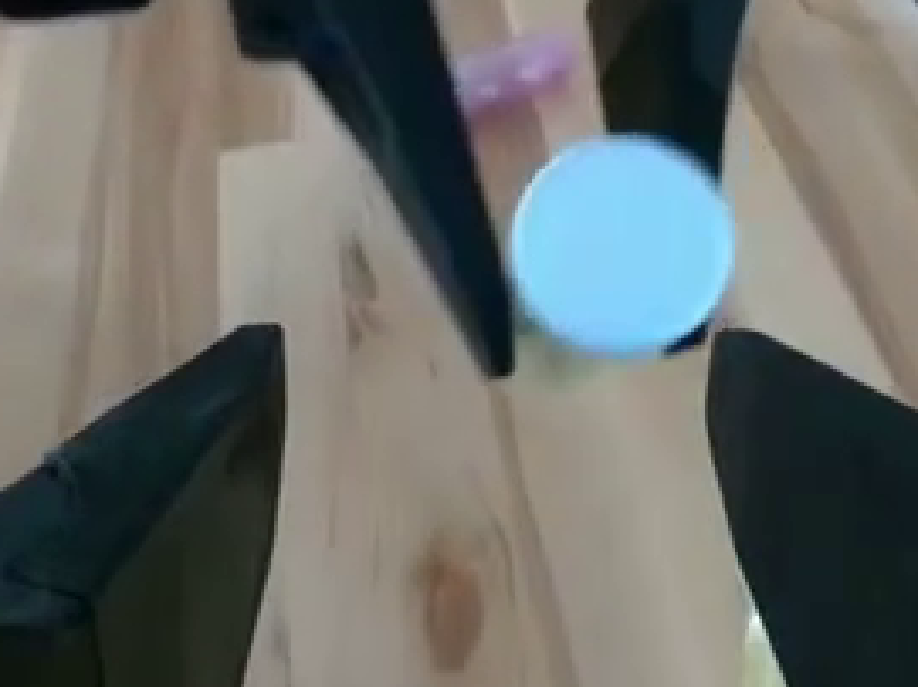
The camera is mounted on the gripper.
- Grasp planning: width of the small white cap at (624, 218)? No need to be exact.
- 3 centimeters.
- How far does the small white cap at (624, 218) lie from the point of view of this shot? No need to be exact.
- 14 centimeters.
